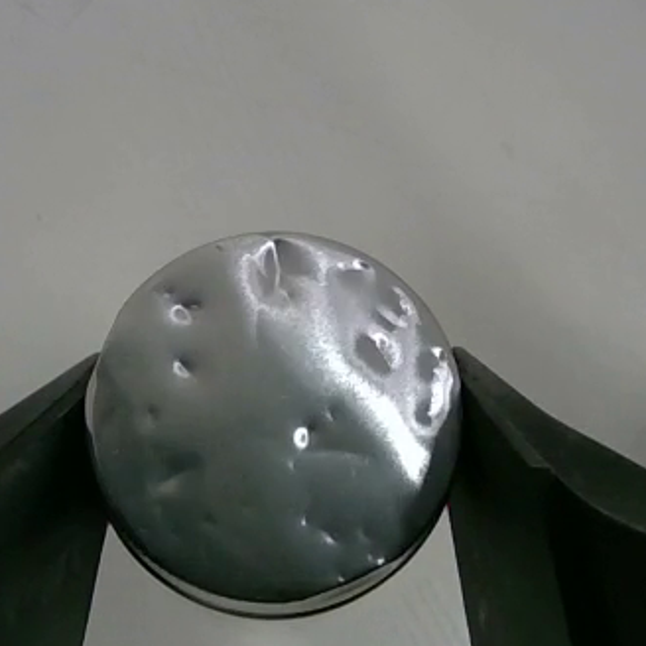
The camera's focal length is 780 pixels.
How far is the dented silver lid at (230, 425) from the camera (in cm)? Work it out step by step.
Physical span ≈ 5.4 cm
Opposite edges: (89, 425), (457, 425)
Span in pixels = 457 - 89 = 368 px
Distance = focal length * physical span / span in pixels = 780 * 5.4 / 368 = 11.4 cm
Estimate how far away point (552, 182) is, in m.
0.33
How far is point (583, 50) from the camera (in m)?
0.37
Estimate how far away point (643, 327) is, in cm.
29.6
